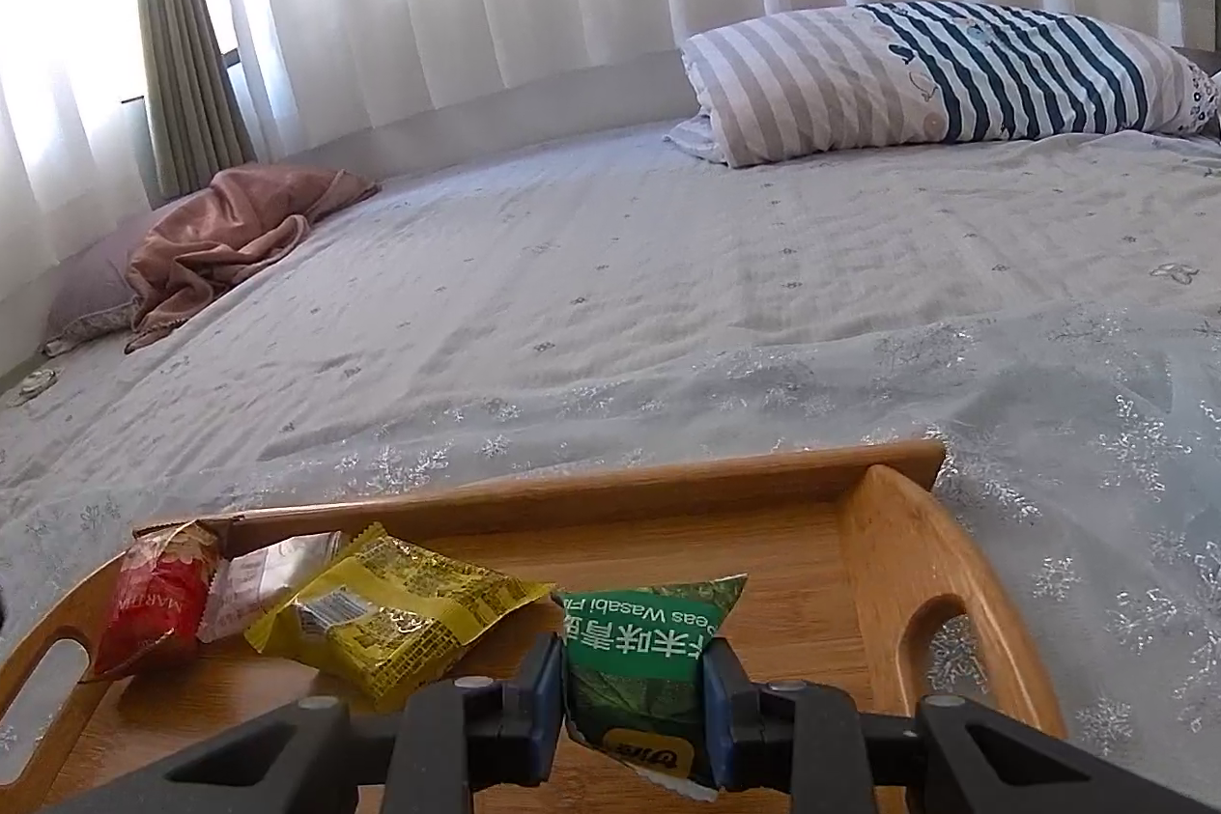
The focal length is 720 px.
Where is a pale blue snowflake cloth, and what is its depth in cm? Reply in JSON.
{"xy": [1172, 536], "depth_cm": 19.6}
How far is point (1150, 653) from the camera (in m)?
0.167
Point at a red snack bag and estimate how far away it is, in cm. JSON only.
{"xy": [157, 608], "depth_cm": 23.3}
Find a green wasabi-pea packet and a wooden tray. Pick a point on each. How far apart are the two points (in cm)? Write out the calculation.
Green wasabi-pea packet: at (640, 671), depth ≈ 12.5 cm
Wooden tray: at (863, 555), depth ≈ 22.2 cm
Offset across the image ≈ 7.3 cm
Depth offset = 22.2 − 12.5 = 9.7 cm
Total distance = √(offset across the image² + depth offset²) = √(7.3² + 9.7²) = 12.1 cm
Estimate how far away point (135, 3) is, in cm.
100.1
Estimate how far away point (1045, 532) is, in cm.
21.8
